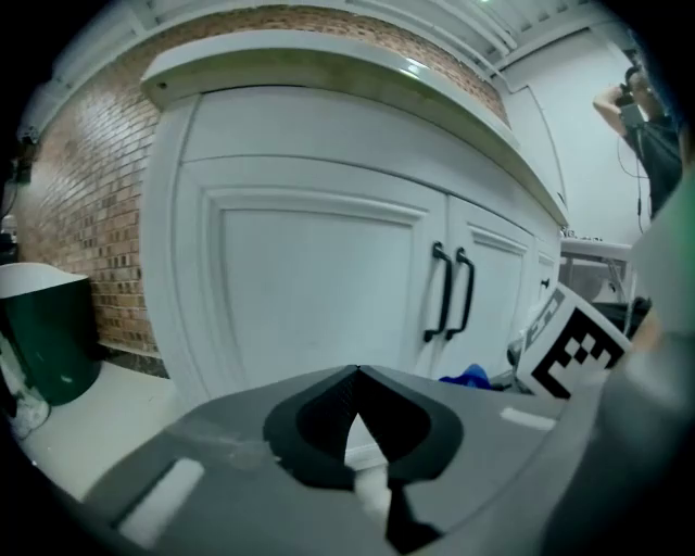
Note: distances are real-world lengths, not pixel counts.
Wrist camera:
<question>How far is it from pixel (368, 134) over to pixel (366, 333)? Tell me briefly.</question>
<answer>As the crow flies, pixel (368, 134) to pixel (366, 333) is 210 mm.</answer>
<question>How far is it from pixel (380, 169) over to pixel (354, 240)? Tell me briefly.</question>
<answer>As the crow flies, pixel (380, 169) to pixel (354, 240) is 77 mm.</answer>
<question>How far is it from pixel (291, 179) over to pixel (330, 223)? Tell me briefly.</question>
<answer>As the crow flies, pixel (291, 179) to pixel (330, 223) is 52 mm.</answer>
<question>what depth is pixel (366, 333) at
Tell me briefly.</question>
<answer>Looking through the camera, pixel (366, 333) is about 174 mm away.</answer>
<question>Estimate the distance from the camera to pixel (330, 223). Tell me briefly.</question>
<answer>Judging by eye, pixel (330, 223) is 144 mm from the camera.</answer>
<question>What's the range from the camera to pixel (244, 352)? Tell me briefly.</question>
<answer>The depth of pixel (244, 352) is 139 mm.</answer>
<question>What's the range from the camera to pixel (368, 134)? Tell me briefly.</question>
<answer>The distance between the lens and pixel (368, 134) is 131 mm.</answer>
